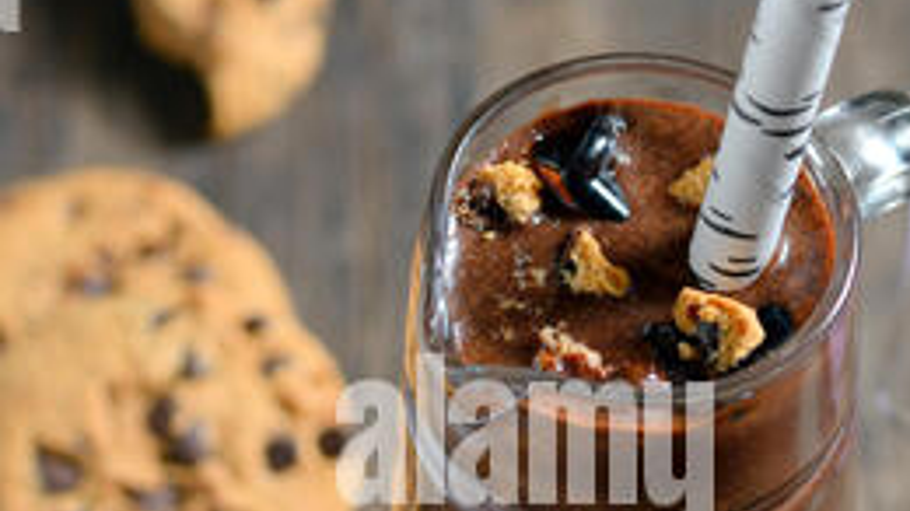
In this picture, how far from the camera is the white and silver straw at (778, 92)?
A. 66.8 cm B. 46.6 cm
B
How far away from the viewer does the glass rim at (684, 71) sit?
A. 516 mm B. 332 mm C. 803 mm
A
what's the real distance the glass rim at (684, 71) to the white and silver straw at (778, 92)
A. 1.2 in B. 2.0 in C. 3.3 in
B
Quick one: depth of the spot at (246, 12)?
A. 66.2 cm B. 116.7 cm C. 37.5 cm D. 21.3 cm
A
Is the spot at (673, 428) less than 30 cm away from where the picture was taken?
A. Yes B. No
B
